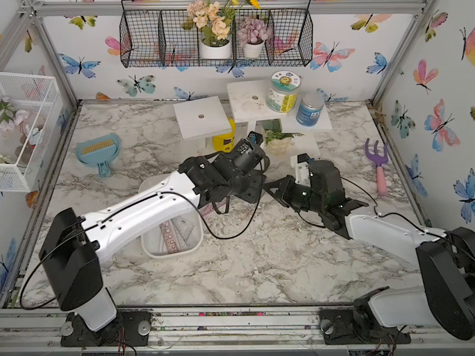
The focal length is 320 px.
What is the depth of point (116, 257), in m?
0.862
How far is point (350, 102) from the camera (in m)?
1.245
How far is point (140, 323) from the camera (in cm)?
75.9
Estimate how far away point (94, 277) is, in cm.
44.4
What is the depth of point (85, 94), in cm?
125.2
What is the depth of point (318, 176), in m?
0.711
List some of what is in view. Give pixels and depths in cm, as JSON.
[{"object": "pink straight ruler", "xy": [169, 232], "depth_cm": 90.4}, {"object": "green lid jar", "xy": [281, 95], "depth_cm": 84.1}, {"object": "aluminium base rail", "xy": [228, 328], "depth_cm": 76.3}, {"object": "teal dustpan brush", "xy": [97, 152], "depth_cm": 106.4}, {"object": "blue lid jar", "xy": [308, 113], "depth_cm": 90.4}]
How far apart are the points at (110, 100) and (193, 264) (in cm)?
73.5
